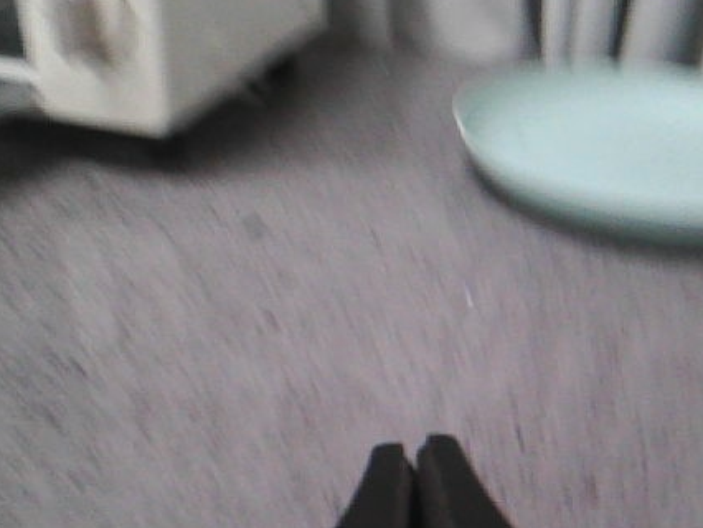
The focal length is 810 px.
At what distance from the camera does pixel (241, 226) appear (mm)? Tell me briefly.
The depth of pixel (241, 226) is 353 mm.
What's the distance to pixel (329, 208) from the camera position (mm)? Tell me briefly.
The distance between the lens and pixel (329, 208) is 370 mm.
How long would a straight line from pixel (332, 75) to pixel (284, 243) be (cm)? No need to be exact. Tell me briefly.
The actual distance between pixel (332, 75) and pixel (284, 243) is close to 23 cm.
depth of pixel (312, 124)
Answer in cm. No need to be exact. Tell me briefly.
The estimated depth of pixel (312, 124) from the camera is 46 cm.
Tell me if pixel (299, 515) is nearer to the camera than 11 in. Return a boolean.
true
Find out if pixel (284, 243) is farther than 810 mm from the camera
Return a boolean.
false
